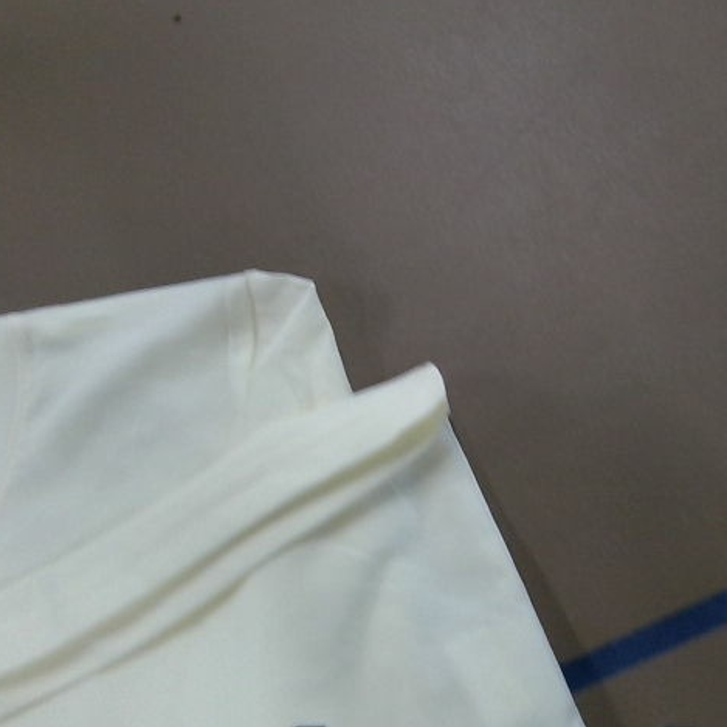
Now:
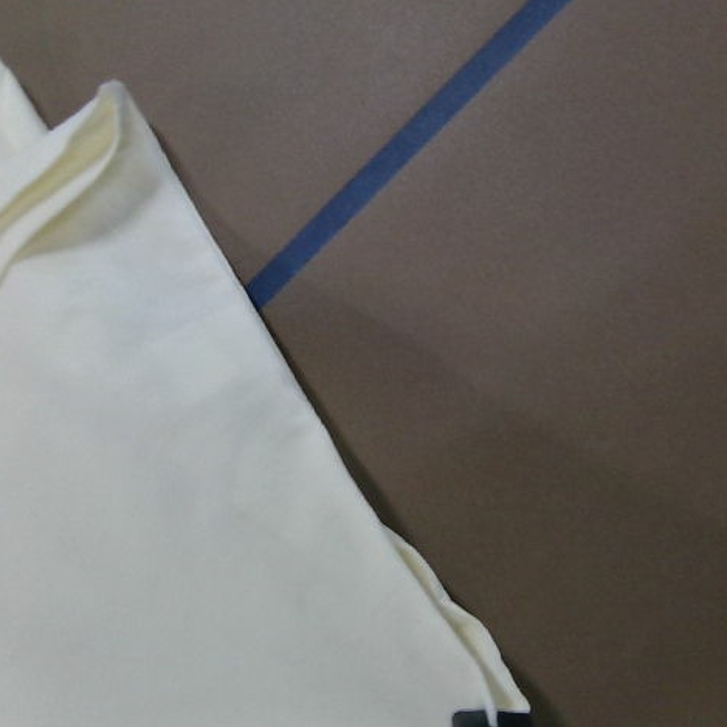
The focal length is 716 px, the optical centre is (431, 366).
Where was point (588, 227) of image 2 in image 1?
out of view
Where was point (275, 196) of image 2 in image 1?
[600, 586]
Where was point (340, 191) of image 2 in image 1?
[672, 610]
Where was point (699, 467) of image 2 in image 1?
out of view
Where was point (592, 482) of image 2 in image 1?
out of view
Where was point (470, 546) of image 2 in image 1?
out of view
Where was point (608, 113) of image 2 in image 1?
out of view
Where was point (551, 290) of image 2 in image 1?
out of view
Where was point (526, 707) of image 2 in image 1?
out of view
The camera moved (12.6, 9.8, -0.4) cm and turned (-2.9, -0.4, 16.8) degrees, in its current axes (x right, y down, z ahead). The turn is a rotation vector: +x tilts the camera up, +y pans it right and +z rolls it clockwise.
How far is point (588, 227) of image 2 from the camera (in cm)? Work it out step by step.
In image 1: out of view, so can't triangulate
Depth ≈ 21.4 cm
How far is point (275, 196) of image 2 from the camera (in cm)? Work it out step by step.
In image 1: (600, 586)
Lens distortion: small
With the camera's turn undone = (600, 586) rotated by (2.9, 0.4, -16.8) degrees = (654, 490)
Shift in x = 654 - 275 = 379 px
Pixels from centre = 654 - 431 = 223 px
Depth = (focal length * move right - pixels from centre * move ahead) / shift = (716 * 12.6 - 223 * (-0.4)) / 379 = (9021.6 - (-89.2)) / 379 = 9110.8 / 379 = 24.0 cm
